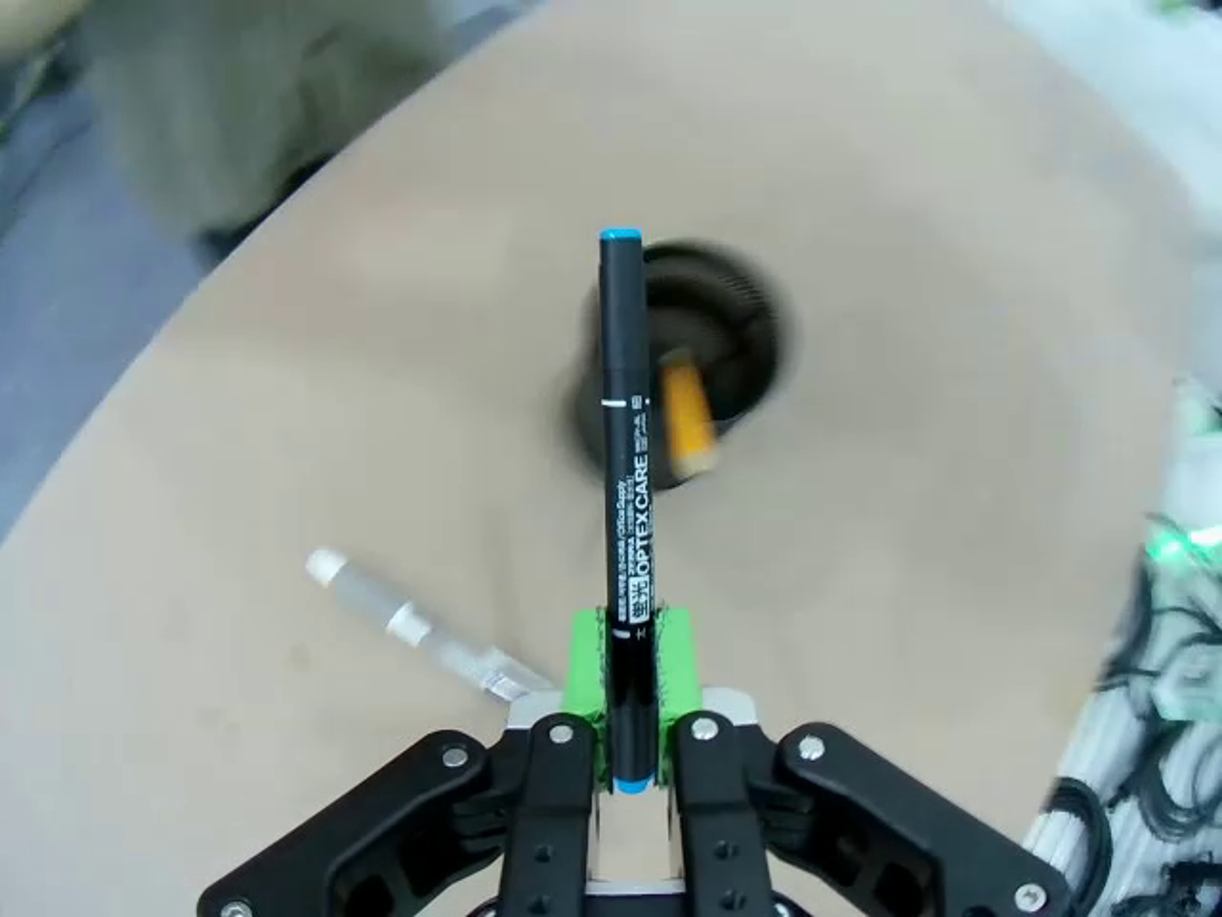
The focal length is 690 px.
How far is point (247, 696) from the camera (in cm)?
29.5
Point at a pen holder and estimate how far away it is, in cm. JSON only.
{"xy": [716, 344], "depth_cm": 28.6}
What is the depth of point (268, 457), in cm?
32.8
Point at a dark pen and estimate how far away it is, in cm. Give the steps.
Location: (625, 461)
Edges: (620, 229), (635, 791)
Size in pixels = sqrt((635 - 620)^2 + (791 - 229)^2) = 562 px
True size: about 11.7 cm
Depth = focal length * true size / size in pixels = 690 * 11.7 / 562 = 14.4 cm
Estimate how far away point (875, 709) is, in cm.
33.2
